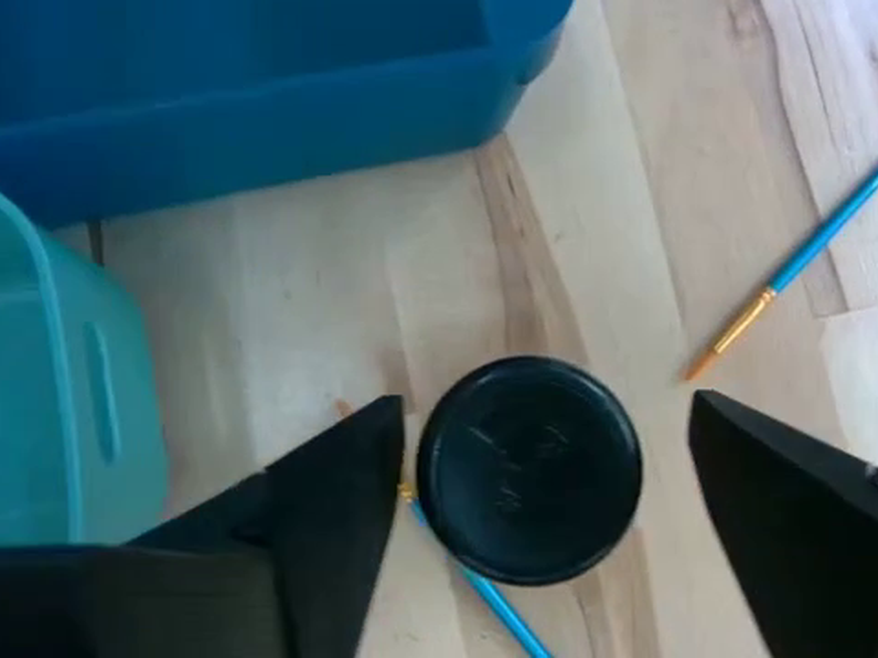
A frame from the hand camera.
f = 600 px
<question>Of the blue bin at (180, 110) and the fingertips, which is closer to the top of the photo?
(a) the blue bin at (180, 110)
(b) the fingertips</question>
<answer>a</answer>
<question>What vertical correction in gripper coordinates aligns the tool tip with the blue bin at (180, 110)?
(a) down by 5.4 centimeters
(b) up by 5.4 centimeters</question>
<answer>b</answer>
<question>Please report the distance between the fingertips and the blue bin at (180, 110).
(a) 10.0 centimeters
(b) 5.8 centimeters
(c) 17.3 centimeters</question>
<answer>a</answer>
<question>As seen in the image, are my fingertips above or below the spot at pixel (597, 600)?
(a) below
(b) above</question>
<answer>b</answer>
